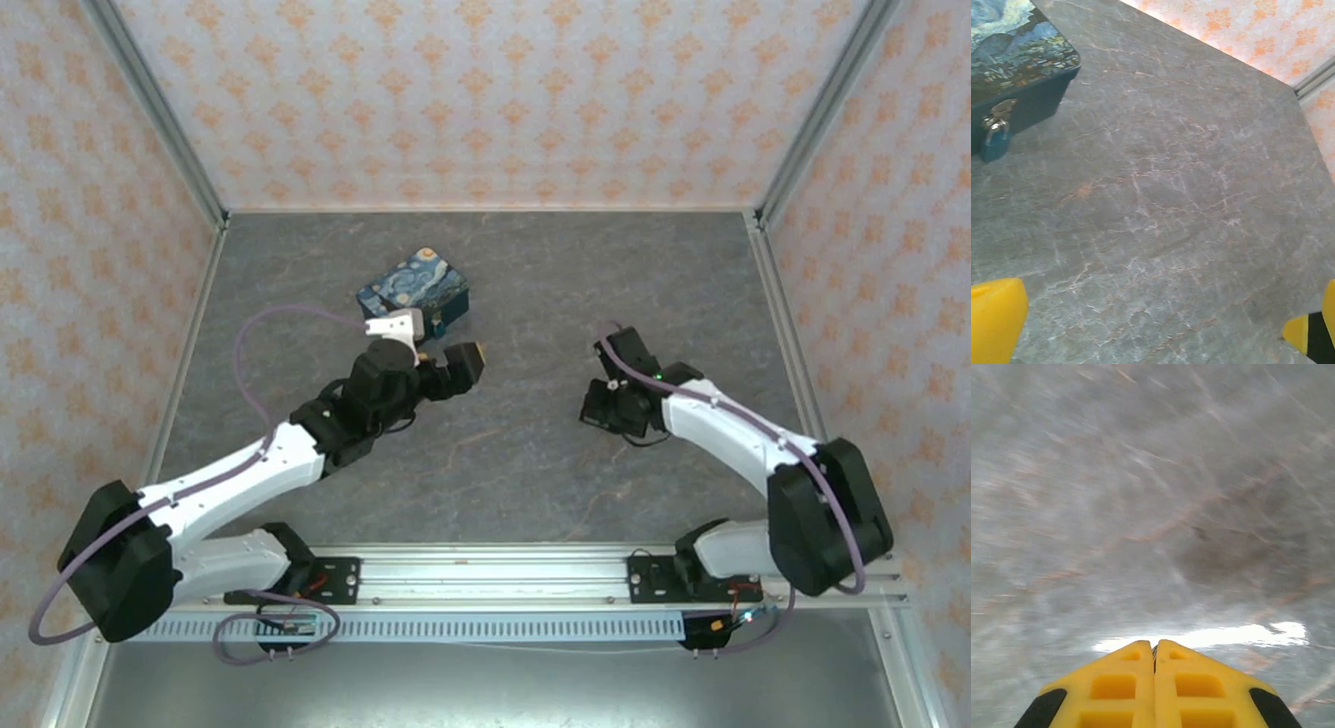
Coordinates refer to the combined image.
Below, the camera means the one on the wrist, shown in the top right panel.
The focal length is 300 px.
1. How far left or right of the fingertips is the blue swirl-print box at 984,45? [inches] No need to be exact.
It's 5in to the left.
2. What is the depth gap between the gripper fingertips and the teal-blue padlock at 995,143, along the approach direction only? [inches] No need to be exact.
6in along the approach axis.
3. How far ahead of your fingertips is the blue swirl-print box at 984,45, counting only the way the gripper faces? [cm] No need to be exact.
Around 16cm to go.
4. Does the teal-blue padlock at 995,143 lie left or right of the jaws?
Left.
